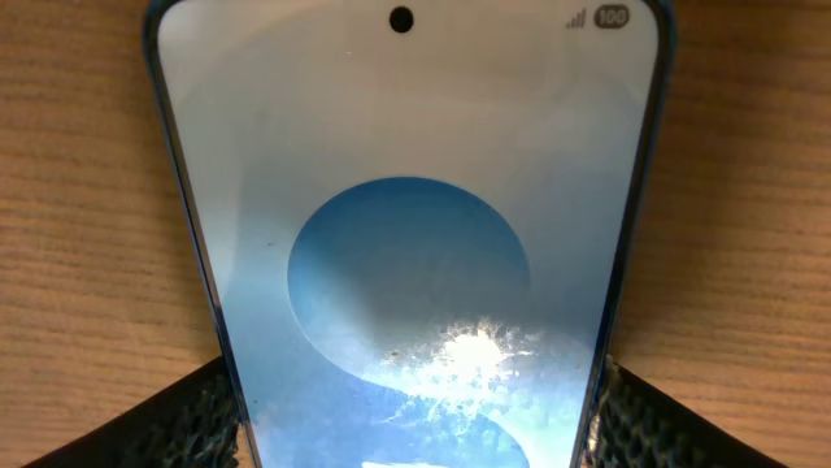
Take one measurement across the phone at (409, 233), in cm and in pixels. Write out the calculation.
Real span ≈ 7.4 cm
Edges: (192, 233), (631, 233)
Apparent span = 631 − 192 = 439 px
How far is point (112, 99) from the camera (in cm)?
7.0
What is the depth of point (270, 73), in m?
0.060
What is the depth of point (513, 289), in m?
0.073
